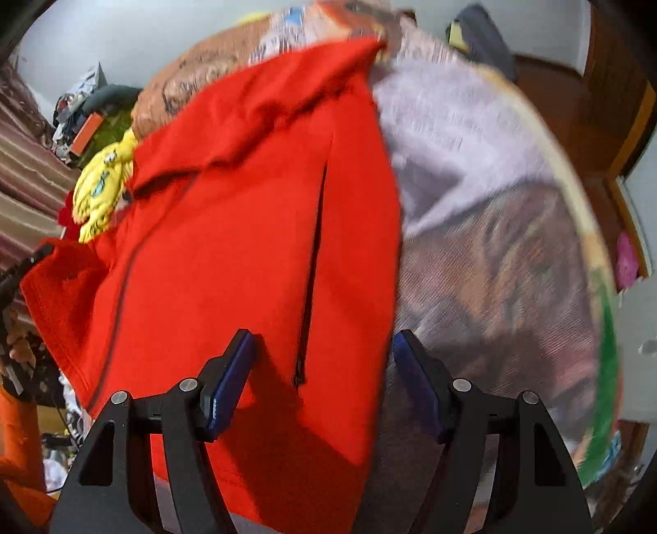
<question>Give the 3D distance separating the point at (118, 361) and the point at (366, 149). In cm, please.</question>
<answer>roughly 24 centimeters</answer>
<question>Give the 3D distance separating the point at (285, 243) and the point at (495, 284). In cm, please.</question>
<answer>roughly 12 centimeters</answer>
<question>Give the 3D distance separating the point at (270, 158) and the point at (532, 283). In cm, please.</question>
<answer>roughly 20 centimeters</answer>
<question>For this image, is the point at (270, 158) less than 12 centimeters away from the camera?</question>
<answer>no</answer>
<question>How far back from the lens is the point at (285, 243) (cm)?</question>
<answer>roughly 14 centimeters</answer>
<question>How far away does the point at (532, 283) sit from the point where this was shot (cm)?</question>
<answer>roughly 10 centimeters</answer>
